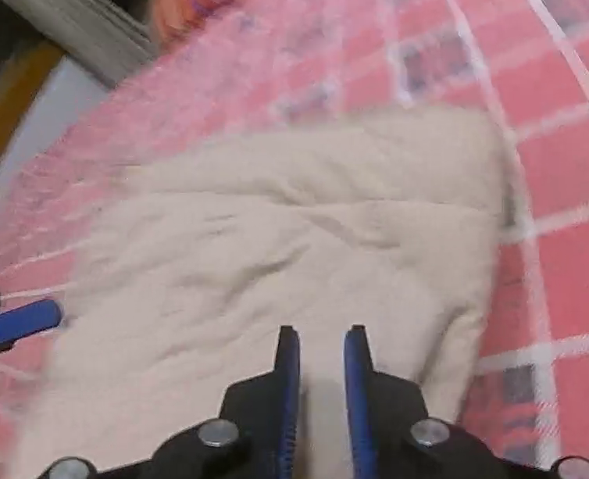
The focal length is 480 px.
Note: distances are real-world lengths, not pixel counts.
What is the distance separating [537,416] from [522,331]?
3.0 cm

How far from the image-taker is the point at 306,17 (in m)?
0.37

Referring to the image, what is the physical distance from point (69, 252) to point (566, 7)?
0.48 meters

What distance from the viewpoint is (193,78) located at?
0.47 metres

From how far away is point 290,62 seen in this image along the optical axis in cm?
34.8

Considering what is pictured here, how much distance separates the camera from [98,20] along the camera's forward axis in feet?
6.23

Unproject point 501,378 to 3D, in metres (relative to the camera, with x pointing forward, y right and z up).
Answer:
(0.143, 0.068, -0.047)

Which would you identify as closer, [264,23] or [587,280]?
[587,280]

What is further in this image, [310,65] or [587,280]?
[310,65]

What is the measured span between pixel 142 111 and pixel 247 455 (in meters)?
0.52

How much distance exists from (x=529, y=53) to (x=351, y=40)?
13.9cm

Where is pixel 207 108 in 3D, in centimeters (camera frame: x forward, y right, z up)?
(40.3, -7.7, 11.4)

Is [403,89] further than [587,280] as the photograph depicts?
Yes

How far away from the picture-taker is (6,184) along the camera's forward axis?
5.375 ft

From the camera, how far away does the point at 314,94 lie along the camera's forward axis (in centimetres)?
30.1

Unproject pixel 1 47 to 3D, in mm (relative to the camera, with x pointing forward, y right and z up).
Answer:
(1721, -1324, 842)

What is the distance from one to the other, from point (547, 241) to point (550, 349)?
0.04 m

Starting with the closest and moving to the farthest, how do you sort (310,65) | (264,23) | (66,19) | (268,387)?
1. (268,387)
2. (310,65)
3. (264,23)
4. (66,19)

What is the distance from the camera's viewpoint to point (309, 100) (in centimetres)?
30.2

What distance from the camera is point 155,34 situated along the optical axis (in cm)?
135.7

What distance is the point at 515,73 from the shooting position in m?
0.20

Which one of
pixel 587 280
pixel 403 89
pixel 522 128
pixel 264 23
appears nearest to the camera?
pixel 587 280
